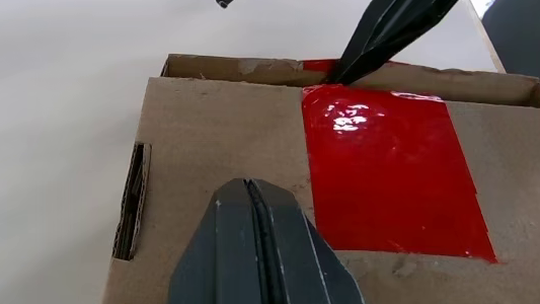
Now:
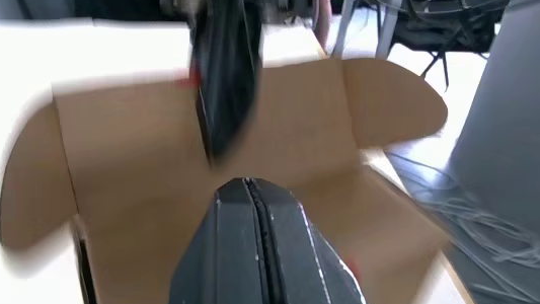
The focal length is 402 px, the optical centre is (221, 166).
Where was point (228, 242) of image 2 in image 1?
on the gripper
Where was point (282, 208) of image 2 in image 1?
on the gripper
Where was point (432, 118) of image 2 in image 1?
out of view
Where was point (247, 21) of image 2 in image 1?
out of view
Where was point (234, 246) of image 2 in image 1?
on the gripper
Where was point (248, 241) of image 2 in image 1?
on the gripper
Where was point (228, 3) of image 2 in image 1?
out of view
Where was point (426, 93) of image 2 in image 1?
out of view
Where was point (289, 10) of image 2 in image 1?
out of view
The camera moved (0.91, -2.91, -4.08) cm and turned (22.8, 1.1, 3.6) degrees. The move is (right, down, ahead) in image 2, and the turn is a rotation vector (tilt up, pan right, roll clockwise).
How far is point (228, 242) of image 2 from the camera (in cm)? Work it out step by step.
Match in image 1: it moves with the camera, so can't triangulate
Depth: about 6.5 cm
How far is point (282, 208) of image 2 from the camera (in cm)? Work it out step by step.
Match in image 1: it moves with the camera, so can't triangulate
Depth: about 7.5 cm
